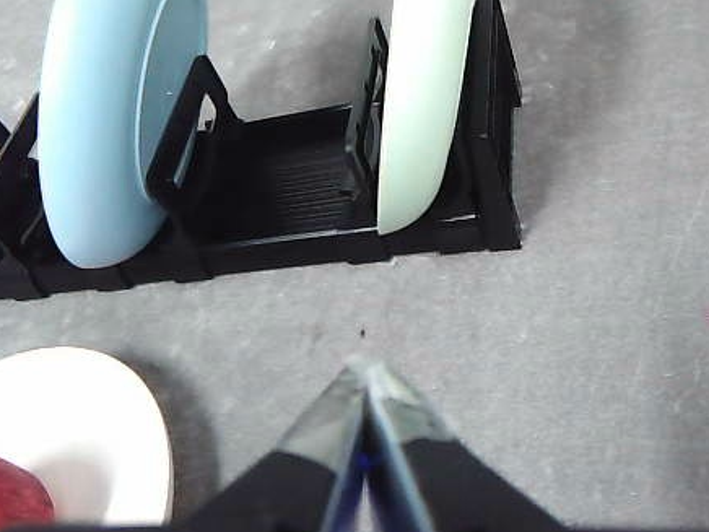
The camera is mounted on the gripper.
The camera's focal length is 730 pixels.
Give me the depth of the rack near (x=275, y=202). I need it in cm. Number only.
43.9
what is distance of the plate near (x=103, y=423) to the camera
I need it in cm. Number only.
37.4
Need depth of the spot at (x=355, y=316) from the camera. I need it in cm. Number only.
37.4
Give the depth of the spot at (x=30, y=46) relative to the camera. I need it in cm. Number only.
70.0
